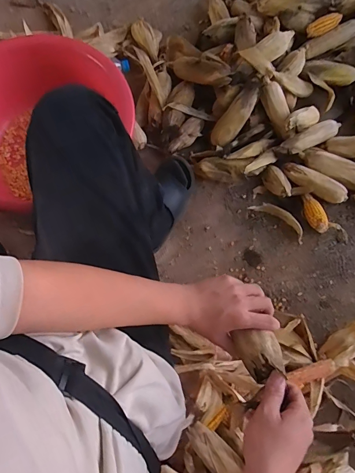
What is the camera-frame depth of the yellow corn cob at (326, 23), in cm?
106.5
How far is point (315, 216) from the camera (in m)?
0.96
